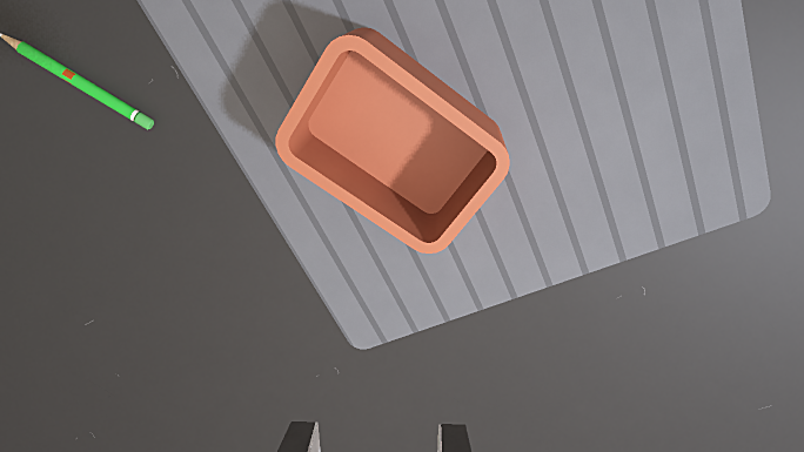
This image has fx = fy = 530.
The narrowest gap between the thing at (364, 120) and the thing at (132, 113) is 4 inches.
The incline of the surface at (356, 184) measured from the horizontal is 90°.
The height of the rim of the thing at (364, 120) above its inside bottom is 2 inches.
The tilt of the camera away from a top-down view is 24°.
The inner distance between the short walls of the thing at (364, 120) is 5 inches.
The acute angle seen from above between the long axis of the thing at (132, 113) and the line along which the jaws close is 33°.
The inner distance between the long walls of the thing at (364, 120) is 3 inches.
